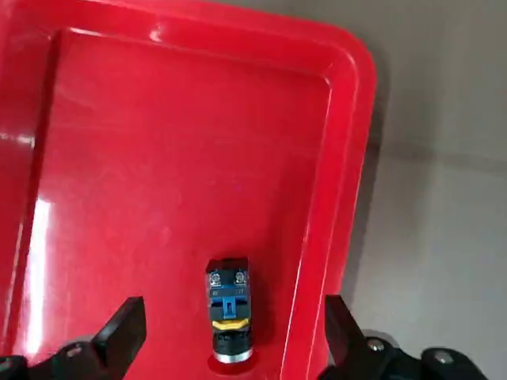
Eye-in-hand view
**Question:** In which lateral direction, left or right, does the red tray at (348, 158) sit relative to the gripper? Tell me briefly.
**Answer:** Easy: right.

**Question:** The red tray at (348, 158): how far in front of the fingers, along the direction the hand points? Roughly is fine. Answer in a sentence.
**Answer:** That'd be 6 centimeters.

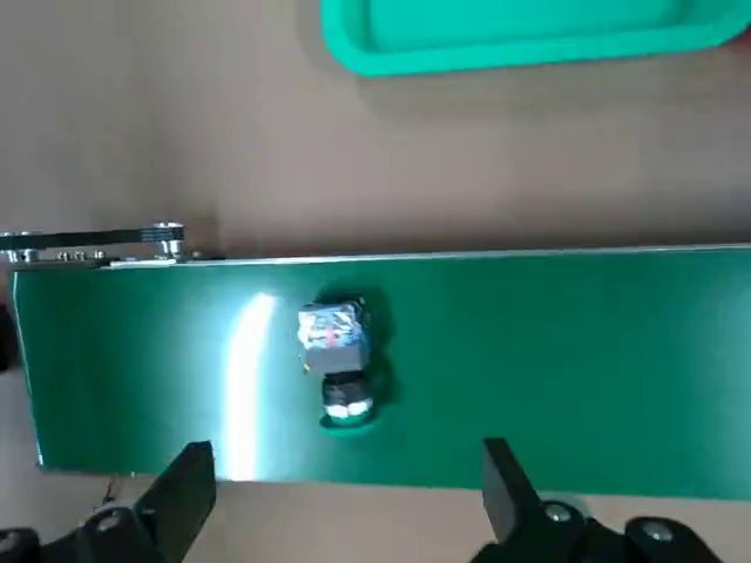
**Question:** In which lateral direction, left or right, does the dark green conveyor belt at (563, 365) sit relative to the gripper? Tell me briefly.
**Answer:** Easy: right.

**Question:** The green cap: how far in front of the fingers, along the direction the hand points? Roughly is fine. Answer in a sentence.
**Answer:** That'd be 12 centimeters.

